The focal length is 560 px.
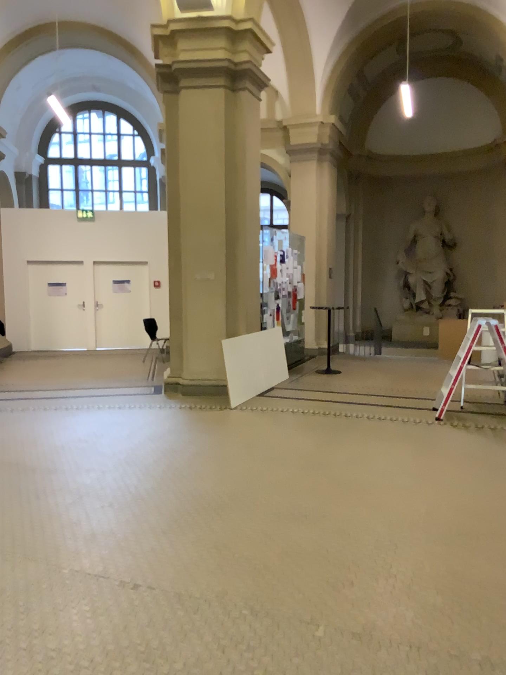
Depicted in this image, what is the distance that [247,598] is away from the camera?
265cm

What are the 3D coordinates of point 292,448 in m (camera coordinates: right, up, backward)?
(0.34, -1.00, -4.96)

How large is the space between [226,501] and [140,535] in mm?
704

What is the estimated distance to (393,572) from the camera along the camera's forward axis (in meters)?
2.88

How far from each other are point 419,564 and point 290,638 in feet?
3.08

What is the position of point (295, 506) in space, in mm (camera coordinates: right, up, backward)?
(274, -1139, -3717)

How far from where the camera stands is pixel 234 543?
10.5 feet

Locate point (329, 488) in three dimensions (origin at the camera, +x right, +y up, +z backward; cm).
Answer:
(55, -111, -405)

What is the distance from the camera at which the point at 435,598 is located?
2646 mm

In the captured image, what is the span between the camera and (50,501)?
380 cm

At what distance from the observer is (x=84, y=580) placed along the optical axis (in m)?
2.81

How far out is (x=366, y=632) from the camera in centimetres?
240

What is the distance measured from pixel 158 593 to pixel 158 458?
202cm

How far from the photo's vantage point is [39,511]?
3.64m

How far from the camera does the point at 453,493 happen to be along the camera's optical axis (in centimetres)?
394
